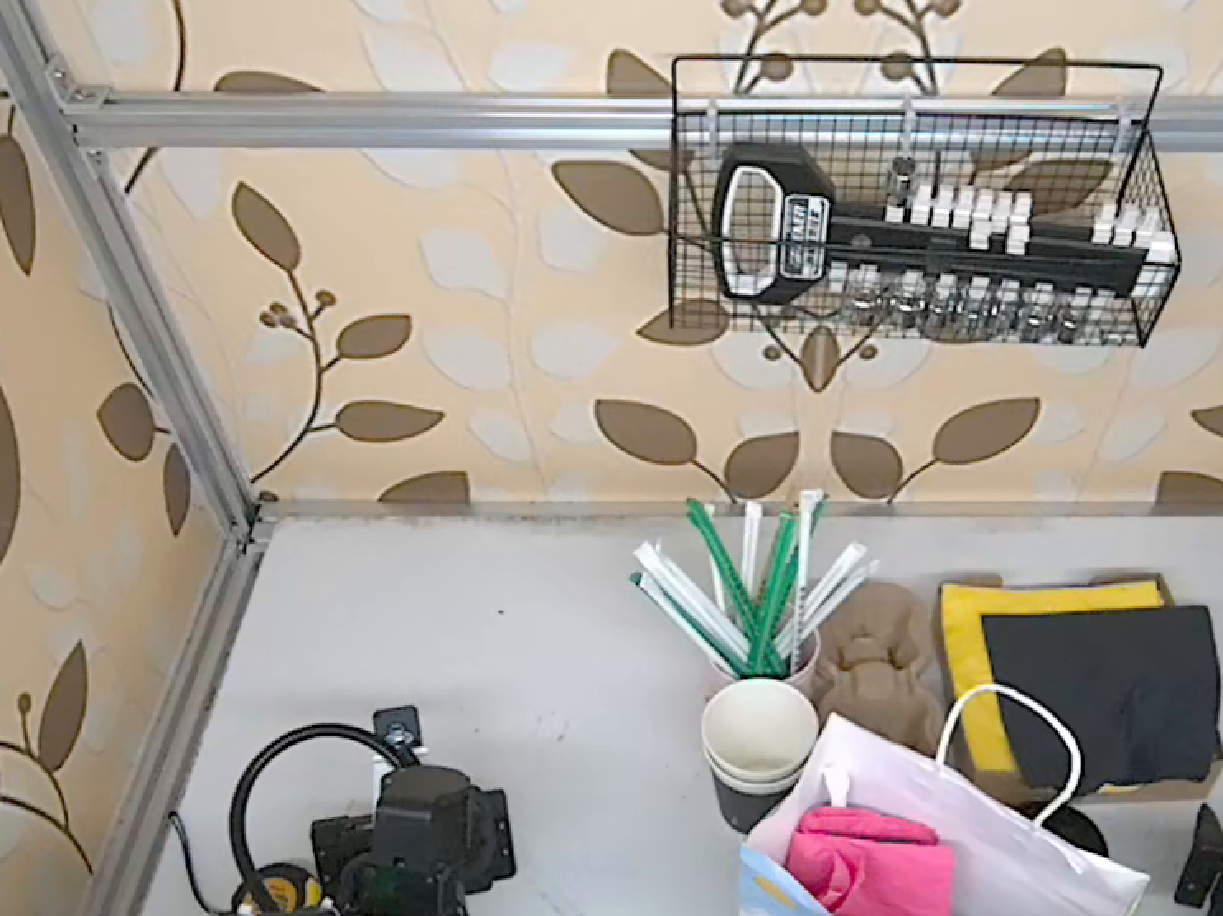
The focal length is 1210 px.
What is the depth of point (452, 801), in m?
0.76
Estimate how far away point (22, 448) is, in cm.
92.1
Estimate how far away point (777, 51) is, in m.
0.91
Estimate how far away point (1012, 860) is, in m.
0.76
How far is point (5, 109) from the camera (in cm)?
90.6
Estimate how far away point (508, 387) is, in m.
1.15
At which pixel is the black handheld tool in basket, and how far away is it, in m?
(780, 234), 0.860 m
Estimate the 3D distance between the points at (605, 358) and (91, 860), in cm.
62.4
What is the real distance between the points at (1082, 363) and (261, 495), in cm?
83.7
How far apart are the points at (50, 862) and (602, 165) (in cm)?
71.2
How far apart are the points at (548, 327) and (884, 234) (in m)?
0.37
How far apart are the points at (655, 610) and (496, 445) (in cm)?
38.4
